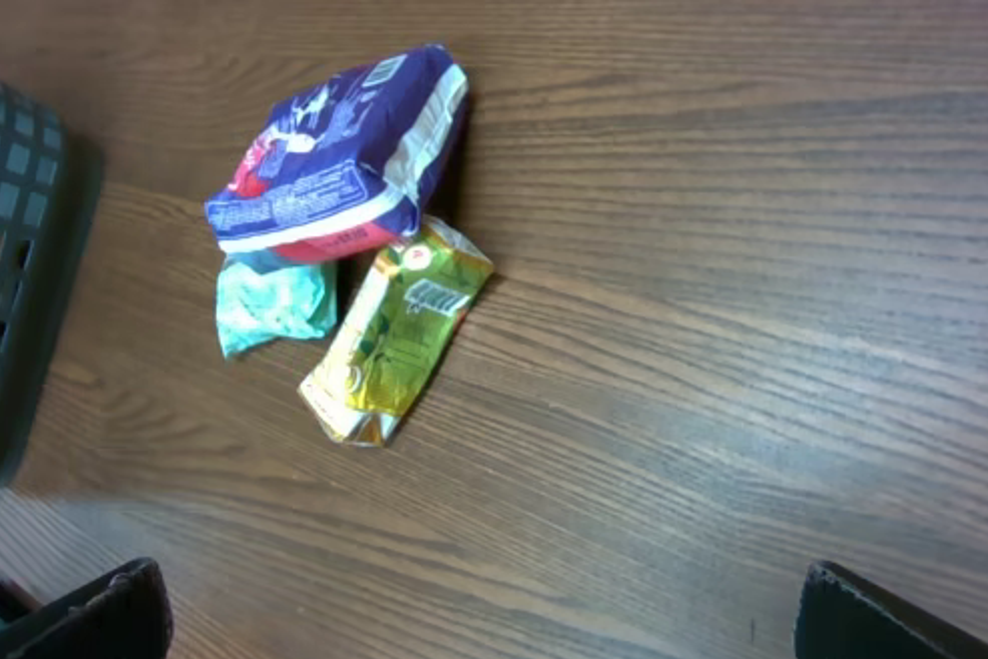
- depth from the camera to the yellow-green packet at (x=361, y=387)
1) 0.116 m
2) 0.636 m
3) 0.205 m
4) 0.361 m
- 4) 0.361 m
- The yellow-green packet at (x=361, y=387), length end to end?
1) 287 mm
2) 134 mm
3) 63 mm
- 2) 134 mm
